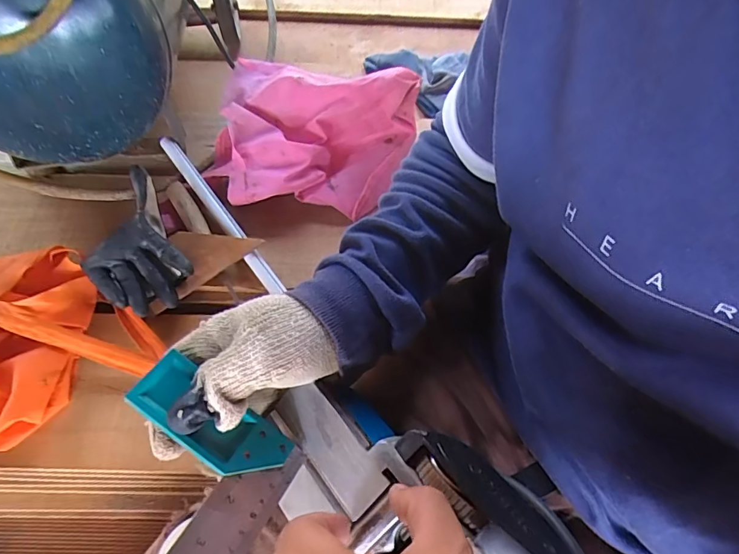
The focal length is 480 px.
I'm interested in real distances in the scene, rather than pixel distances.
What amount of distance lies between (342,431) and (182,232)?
0.43 metres

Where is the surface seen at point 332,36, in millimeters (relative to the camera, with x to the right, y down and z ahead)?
(-84, -526, 1039)

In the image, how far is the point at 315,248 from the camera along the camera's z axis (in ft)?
2.12

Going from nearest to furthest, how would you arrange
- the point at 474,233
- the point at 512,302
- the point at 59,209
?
1. the point at 512,302
2. the point at 474,233
3. the point at 59,209

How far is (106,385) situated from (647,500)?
1.759 ft

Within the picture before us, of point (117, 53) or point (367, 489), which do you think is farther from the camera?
point (117, 53)

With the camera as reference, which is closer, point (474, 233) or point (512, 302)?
point (512, 302)

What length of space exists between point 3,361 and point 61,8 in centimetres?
37.9

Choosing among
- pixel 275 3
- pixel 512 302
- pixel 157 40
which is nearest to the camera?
pixel 512 302

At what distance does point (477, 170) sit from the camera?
0.38 metres

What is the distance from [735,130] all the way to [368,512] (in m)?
0.26

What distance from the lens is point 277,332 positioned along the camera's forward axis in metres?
0.29

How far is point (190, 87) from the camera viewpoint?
34.36 inches

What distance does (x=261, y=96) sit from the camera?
684 millimetres

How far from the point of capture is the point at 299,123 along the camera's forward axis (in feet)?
2.23

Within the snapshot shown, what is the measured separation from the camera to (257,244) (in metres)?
0.61

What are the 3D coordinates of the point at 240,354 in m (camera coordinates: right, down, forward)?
(-0.077, 0.046, 0.278)

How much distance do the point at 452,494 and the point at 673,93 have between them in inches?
8.53

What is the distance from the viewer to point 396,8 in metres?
1.06

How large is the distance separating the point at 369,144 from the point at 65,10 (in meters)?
0.39

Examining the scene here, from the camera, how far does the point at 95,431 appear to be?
1.685 feet

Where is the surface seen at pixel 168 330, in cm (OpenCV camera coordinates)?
(-25.5, 6.7, 58.9)

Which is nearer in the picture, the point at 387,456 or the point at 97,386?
the point at 387,456
